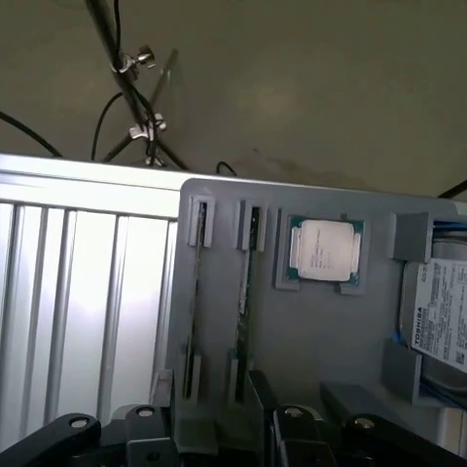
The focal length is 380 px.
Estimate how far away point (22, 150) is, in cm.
112.7
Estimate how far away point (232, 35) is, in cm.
114.2
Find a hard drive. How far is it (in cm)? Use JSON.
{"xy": [453, 326], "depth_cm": 22.3}
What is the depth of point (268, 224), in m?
0.281
